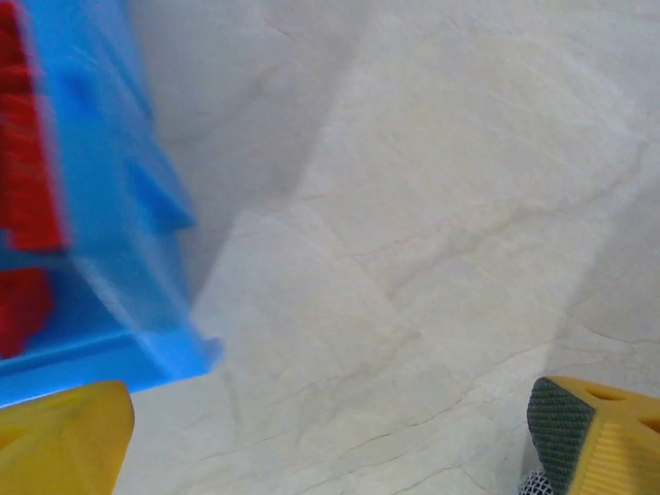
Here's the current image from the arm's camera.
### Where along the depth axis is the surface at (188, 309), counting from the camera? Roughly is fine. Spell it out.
One hundred eighty-four millimetres.

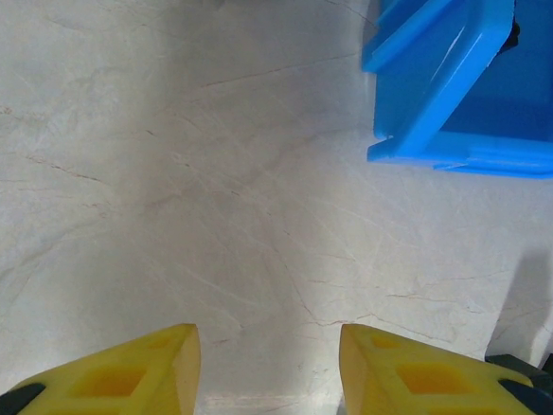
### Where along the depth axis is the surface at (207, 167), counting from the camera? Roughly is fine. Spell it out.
Two hundred seventeen millimetres.

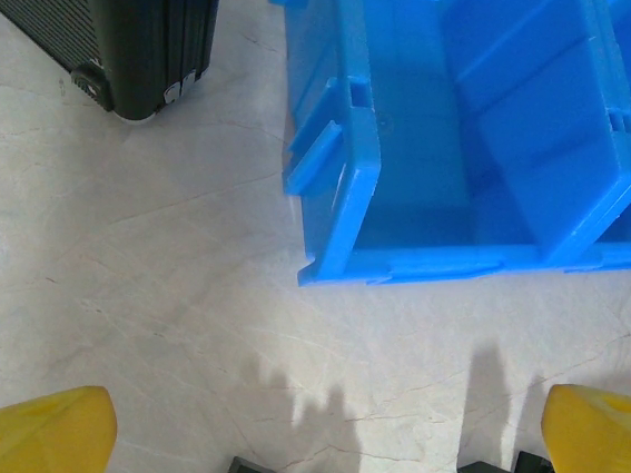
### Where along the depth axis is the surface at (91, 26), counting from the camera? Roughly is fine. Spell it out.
One hundred seventy-two millimetres.

